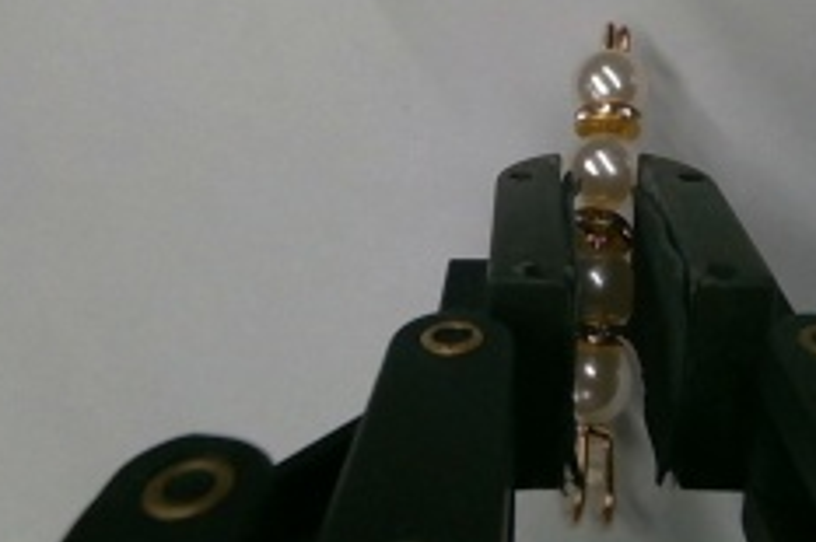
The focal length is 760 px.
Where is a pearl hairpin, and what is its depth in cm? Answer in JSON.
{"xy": [604, 250], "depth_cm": 9.2}
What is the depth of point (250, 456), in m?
0.06
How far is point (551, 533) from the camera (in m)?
0.10
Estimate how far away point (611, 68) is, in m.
0.10
